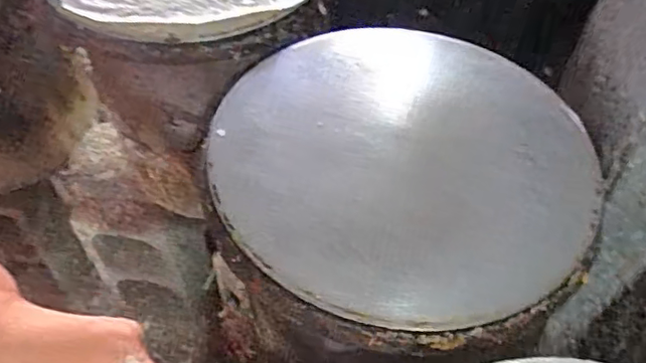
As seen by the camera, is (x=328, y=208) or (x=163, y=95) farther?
(x=163, y=95)

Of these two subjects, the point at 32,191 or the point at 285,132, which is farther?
the point at 32,191

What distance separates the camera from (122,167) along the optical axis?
3.555ft

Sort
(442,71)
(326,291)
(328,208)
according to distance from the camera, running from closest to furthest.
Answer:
(326,291) < (328,208) < (442,71)

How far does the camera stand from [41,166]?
1.073 metres

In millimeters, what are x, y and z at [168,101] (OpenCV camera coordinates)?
(-210, -109, 807)

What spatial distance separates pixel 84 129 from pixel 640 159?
3.023 ft

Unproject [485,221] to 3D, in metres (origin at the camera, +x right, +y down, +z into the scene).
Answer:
(0.153, 0.038, 0.549)

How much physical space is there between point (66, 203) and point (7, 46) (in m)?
0.338

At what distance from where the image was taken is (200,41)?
2.351 feet

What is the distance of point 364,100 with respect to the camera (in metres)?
0.644

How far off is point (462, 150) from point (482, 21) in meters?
0.625

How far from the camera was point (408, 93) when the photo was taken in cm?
65.3

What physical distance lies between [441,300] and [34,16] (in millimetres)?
751

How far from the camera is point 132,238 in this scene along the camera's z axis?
1162 millimetres

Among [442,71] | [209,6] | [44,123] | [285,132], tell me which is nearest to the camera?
[285,132]

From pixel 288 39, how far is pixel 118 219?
0.592m

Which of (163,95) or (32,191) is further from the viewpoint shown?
(32,191)

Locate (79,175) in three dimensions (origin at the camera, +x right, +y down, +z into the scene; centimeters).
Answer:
(-45.3, -1.1, 110.3)

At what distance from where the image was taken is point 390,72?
2.211 ft

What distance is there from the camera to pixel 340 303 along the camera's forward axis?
494 millimetres

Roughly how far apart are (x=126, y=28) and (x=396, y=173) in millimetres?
382

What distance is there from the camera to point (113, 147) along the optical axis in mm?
1120
